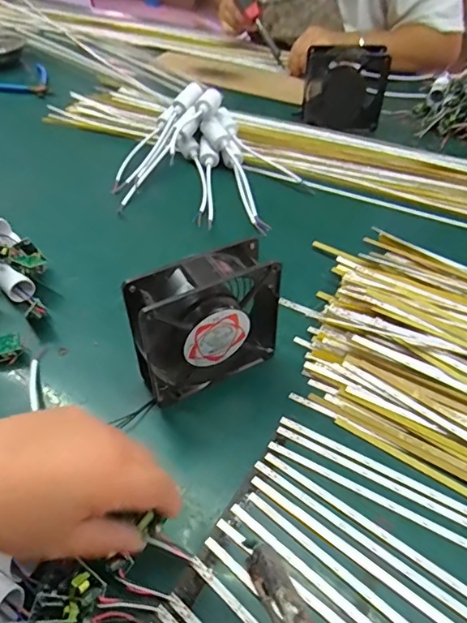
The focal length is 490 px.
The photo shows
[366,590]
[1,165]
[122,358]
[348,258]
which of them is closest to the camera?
[366,590]

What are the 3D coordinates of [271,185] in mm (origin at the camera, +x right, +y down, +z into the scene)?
(52, -175, 676)

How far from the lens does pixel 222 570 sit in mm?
329

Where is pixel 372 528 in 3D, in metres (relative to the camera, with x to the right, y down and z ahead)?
(0.100, 0.156, 0.352)

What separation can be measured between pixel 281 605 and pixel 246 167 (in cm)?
58.1

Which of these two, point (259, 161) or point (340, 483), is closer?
point (340, 483)

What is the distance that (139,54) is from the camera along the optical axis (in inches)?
42.29

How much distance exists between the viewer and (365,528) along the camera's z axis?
0.35 m

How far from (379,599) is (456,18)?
1.00 metres

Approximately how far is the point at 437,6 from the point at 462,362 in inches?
31.80

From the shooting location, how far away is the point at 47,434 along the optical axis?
270mm

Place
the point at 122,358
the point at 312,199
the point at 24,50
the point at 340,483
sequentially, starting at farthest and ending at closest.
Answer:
1. the point at 24,50
2. the point at 312,199
3. the point at 122,358
4. the point at 340,483

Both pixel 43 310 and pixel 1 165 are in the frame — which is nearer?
pixel 43 310

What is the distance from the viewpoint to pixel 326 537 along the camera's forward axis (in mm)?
347

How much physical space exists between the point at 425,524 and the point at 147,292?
0.872 feet

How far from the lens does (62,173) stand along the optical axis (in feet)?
2.34

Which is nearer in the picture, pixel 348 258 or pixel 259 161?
pixel 348 258

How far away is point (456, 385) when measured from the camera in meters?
0.40

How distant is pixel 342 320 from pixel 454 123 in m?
0.50

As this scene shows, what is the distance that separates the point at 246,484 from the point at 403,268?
290 millimetres

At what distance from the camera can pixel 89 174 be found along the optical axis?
2.328 feet

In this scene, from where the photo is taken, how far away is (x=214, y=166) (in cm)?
70.2

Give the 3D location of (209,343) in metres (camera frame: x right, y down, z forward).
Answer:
(-0.020, 0.026, 0.399)
